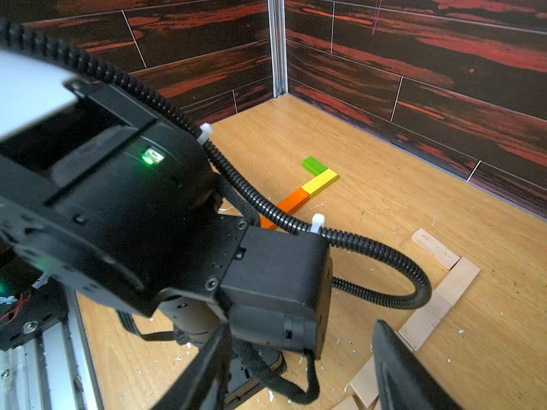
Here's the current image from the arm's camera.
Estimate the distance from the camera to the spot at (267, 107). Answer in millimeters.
762 millimeters
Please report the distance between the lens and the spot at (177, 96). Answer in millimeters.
684 millimeters
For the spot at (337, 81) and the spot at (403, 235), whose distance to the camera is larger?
The spot at (337, 81)
